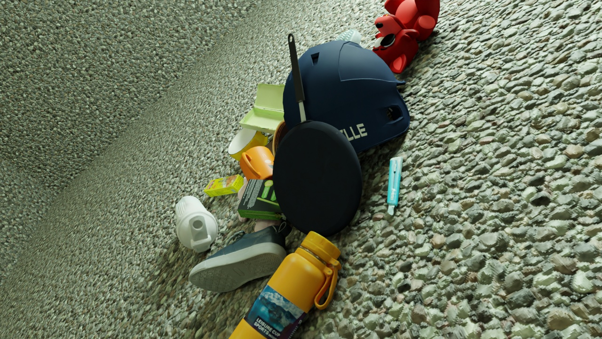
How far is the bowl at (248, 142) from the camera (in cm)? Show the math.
Edge pixels: (228, 154), (263, 134)
Physical size across the line of sight ≈ 10.8 cm
Size in pixels = sqrt((263 - 228)^2 + (154 - 134)^2) = 40 px
Focal length ≈ 430 px
Distance = focal length * physical size / size in pixels = 430 * 10.8 / 40 = 116.1 cm
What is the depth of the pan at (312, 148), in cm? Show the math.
Edge pixels: (293, 35), (293, 225)
Physical size across the line of sight ≈ 32.5 cm
Size in pixels = 225 - 35 = 190 px
Distance = focal length * physical size / size in pixels = 430 * 32.5 / 190 = 73.6 cm
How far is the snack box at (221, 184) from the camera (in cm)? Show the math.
Edge pixels: (203, 190), (243, 182)
Physical size across the line of sight ≈ 10.9 cm
Size in pixels = sqrt((243 - 203)^2 + (190 - 182)^2) = 41 px
Distance = focal length * physical size / size in pixels = 430 * 10.9 / 41 = 114.3 cm
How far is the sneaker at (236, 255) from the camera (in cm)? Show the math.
Edge pixels: (189, 274), (289, 232)
Physical size across the line of sight ≈ 20.8 cm
Size in pixels = sqrt((289 - 189)^2 + (274 - 232)^2) = 108 px
Distance = focal length * physical size / size in pixels = 430 * 20.8 / 108 = 82.8 cm
